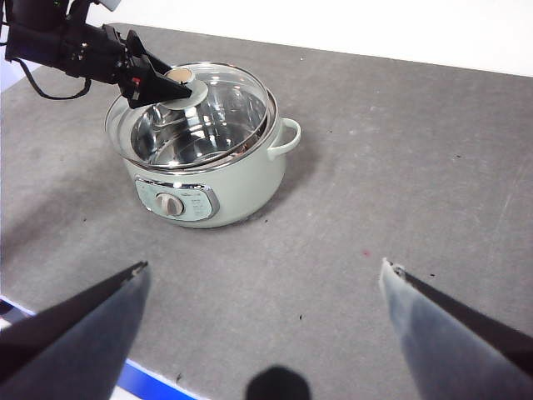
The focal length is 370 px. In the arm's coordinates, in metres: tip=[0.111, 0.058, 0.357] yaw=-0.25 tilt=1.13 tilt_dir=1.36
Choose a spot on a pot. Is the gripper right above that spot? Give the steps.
Pot: pixel (242, 187)
Spot straight below the gripper: below the picture
Offset right in the picture: about -0.058 m
Offset up in the picture: about 0.292 m
Picture right, in the arm's axes = (cos(yaw), sin(yaw)) = (cos(-0.25), sin(-0.25)) = (0.969, -0.247)
Picture up, in the arm's axes = (-sin(yaw), cos(yaw)) = (0.247, 0.969)
Move = offset right * picture right + offset up * picture up = -0.058 * (0.969, -0.247) + 0.292 * (0.247, 0.969) = (0.016, 0.297) m
Goal = tip + move = (0.111, 0.058) + (0.016, 0.297) = (0.127, 0.355) m
Distance to move = sqrt(0.016^2 + 0.297^2) = 0.297 m
Lined up (within 0.02 m)? 0.297 >= 0.02, so no
